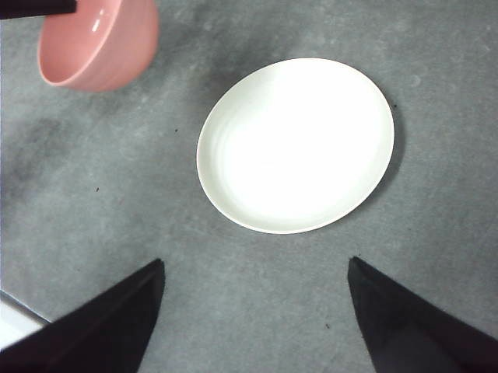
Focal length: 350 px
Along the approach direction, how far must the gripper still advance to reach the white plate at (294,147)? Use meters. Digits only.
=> 0.257
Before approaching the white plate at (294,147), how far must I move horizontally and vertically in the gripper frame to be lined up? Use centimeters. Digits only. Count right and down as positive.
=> (4.1, 2.4)
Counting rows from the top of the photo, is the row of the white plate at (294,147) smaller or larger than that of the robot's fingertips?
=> smaller
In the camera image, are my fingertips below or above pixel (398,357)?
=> above
